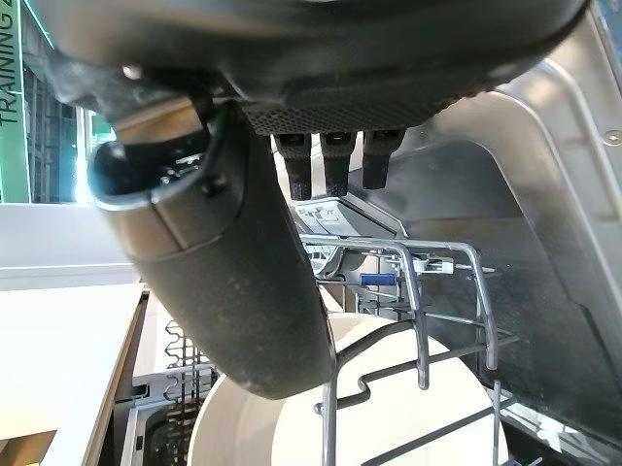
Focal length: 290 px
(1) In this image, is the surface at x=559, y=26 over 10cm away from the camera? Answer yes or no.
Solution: no
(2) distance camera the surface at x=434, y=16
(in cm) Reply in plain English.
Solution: Seen from the camera, the surface at x=434, y=16 lies at a depth of 4.3cm.
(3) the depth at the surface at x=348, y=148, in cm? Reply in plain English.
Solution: The z-distance from the camera to the surface at x=348, y=148 is 12.7cm.
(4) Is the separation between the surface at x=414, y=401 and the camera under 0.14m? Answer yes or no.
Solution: no
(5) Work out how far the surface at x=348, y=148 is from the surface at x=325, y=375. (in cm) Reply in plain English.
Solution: The distance separating the surface at x=348, y=148 and the surface at x=325, y=375 is roughly 9.0cm.
